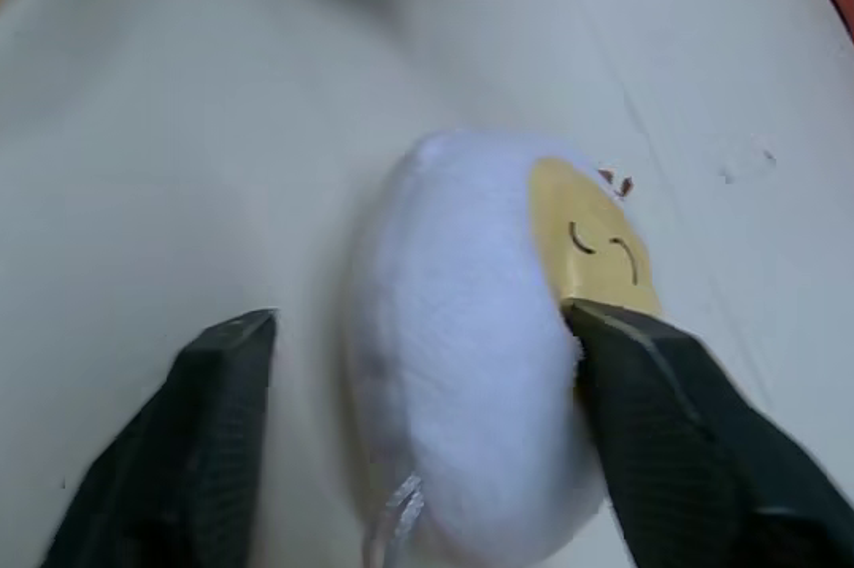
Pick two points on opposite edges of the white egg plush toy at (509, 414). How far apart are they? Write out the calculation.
Actual size ≈ 7.3 cm
Edge pixels: (485, 134), (523, 567)
Size in the image = √((523 − 485)² + (567 − 134)²) = 435 px
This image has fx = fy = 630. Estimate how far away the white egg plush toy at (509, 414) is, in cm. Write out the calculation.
Distance = focal length × actual size / size in the image = 630 × 7.3 / 435 = 10.6 cm
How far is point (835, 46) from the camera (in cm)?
35.4
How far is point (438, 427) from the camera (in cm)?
8.6
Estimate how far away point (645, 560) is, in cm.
7.6
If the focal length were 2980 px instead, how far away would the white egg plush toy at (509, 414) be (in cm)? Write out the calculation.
Distance = focal length × actual size / size in the image = 2980 × 7.3 / 435 = 50.0 cm
